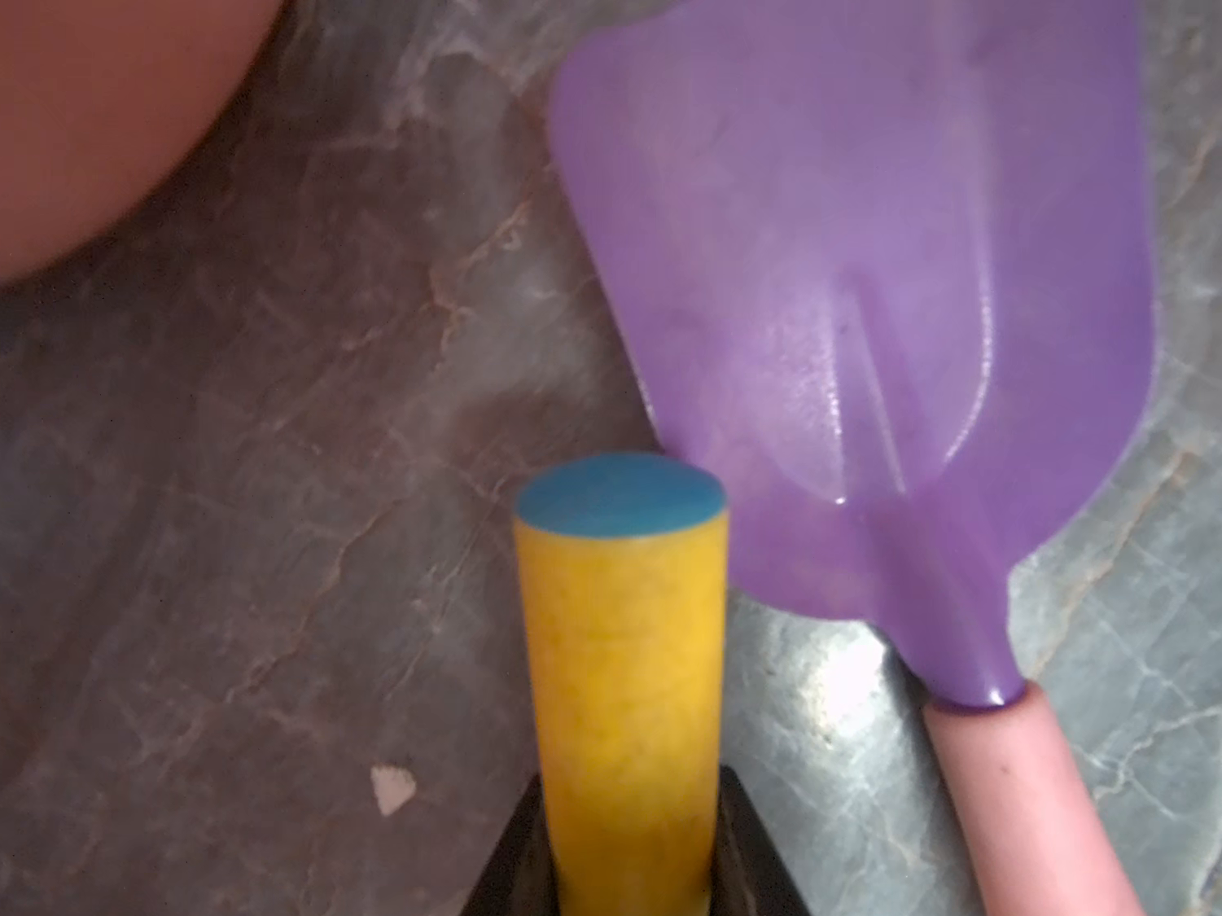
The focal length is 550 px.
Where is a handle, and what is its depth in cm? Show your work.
Position in the image: (1065, 913)
Edge pixels: (975, 874), (1097, 818)
Span in the image = sqrt((1097 - 975)**2 + (874 - 818)**2) = 134 px
Actual span ~ 1.9 cm
Distance from the camera = focal length * actual span / span in the image = 550 * 1.9 / 134 = 7.8 cm
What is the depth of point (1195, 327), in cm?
8.9
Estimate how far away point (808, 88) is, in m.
0.072
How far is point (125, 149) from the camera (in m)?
0.075
